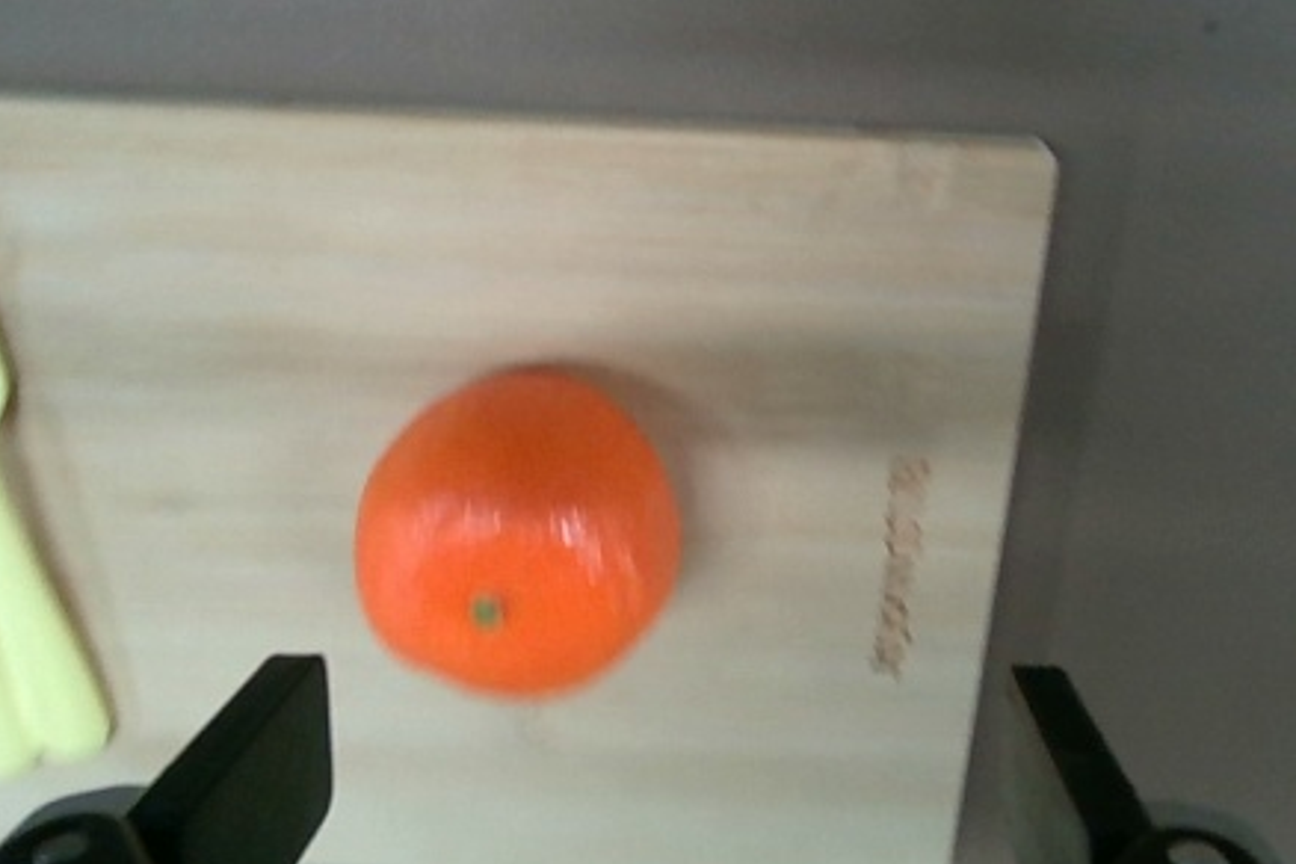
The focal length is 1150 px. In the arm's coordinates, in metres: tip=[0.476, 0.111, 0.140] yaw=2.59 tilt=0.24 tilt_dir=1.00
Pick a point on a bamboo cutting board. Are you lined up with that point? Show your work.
Bamboo cutting board: pixel (229, 294)
Going straight down, the gripper lands at: (700, 370)
Offset right in the image: about -0.117 m
Offset up in the image: about 0.023 m
Image right, in the arm's axes = (cos(yaw), sin(yaw)) = (cos(2.59), sin(2.59)) = (-0.852, 0.524)
Image up, in the arm's axes = (-sin(yaw), cos(yaw)) = (-0.524, -0.852)
Move = offset right * image right + offset up * image up = -0.117 * (-0.852, 0.524) + 0.023 * (-0.524, -0.852) = (0.088, -0.081) m
New position = tip + move = (0.476, 0.111) + (0.088, -0.081) = (0.564, 0.030) m
Length of the move = sqrt(0.088^2 + (-0.081)^2) = 0.120 m
Lined up (within 0.02 m)? 0.120 >= 0.02, so no
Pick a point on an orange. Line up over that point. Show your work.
Orange: pixel (516, 519)
Going straight down, the gripper lands at: (700, 370)
Offset right in the image: about -0.038 m
Offset up in the image: about -0.011 m
Image right, in the arm's axes = (cos(yaw), sin(yaw)) = (cos(2.59), sin(2.59)) = (-0.852, 0.524)
Image up, in the arm's axes = (-sin(yaw), cos(yaw)) = (-0.524, -0.852)
Move = offset right * image right + offset up * image up = -0.038 * (-0.852, 0.524) + (-0.011) * (-0.524, -0.852) = (0.038, -0.011) m
New position = tip + move = (0.476, 0.111) + (0.038, -0.011) = (0.514, 0.100) m
Length of the move = sqrt(0.038^2 + (-0.011)^2) = 0.040 m
Already lined up (within 0.02 m)? 0.040 >= 0.02, so no
